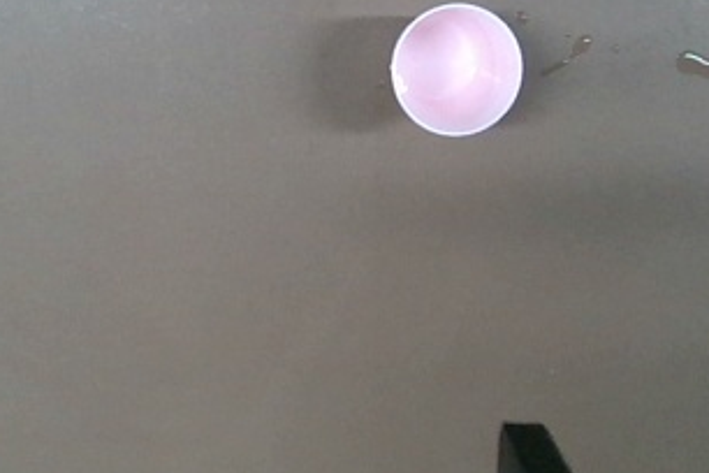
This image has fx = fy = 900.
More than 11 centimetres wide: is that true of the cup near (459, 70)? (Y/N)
N
